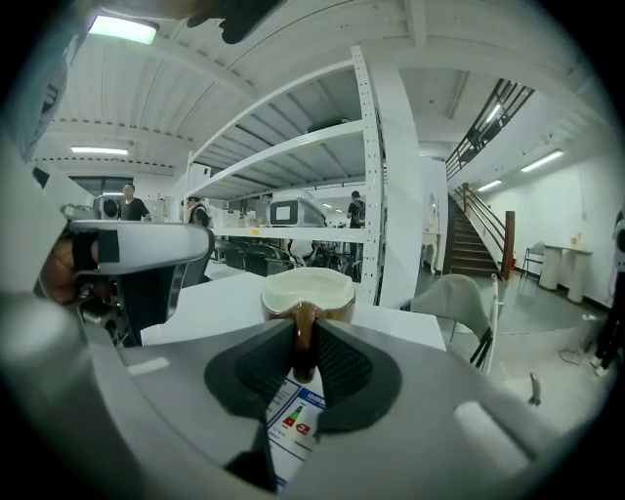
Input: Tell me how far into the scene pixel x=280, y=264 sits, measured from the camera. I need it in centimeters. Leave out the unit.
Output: 114.6
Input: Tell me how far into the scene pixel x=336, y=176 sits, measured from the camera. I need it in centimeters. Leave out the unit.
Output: 105.8
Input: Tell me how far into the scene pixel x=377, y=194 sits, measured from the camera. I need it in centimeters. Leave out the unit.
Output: 44.8
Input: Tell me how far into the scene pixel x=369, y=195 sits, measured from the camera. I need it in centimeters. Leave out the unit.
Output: 46.2
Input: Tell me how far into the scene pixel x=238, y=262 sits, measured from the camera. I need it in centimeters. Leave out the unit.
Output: 126.2
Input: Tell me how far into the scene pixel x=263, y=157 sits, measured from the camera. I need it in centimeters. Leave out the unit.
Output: 69.3
